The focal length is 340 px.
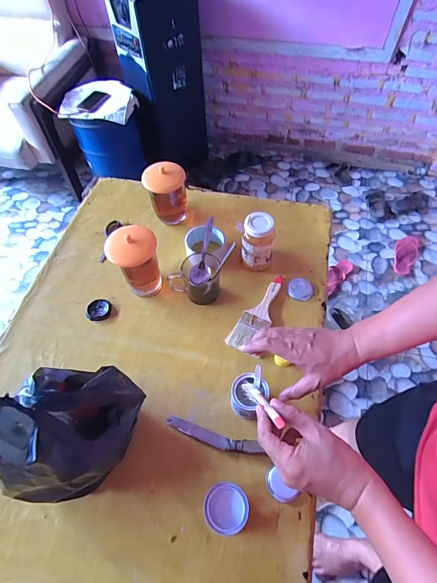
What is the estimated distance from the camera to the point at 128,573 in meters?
0.441

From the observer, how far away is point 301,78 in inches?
67.03

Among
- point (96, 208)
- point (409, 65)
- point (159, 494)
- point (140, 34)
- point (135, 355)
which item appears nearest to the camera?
point (159, 494)

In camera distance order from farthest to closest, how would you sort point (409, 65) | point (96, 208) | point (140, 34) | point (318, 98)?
point (318, 98) > point (409, 65) > point (140, 34) > point (96, 208)

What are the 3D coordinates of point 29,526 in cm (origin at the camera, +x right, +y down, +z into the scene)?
(-26.2, 32.6, 46.8)

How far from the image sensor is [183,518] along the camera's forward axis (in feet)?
1.550

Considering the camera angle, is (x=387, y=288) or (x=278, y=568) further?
(x=387, y=288)

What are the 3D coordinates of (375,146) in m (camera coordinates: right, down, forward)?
(0.880, -0.810, 1.890)

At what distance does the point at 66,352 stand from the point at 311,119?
1809 mm

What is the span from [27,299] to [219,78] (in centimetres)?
163.9

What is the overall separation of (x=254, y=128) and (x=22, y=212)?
1400 mm

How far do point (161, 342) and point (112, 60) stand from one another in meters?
1.865

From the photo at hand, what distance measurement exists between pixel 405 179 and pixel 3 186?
2301 millimetres

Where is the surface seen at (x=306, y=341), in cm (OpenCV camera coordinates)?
(12.4, 7.1, 47.3)

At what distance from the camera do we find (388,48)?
150.4cm

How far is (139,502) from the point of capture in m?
0.484

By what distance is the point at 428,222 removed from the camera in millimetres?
1719

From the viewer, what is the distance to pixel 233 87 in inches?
71.31

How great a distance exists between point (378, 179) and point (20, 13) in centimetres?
202.6

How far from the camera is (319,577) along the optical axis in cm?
97.9

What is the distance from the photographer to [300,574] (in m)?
0.438

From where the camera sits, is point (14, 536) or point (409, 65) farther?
point (409, 65)

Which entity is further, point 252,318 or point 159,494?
point 252,318
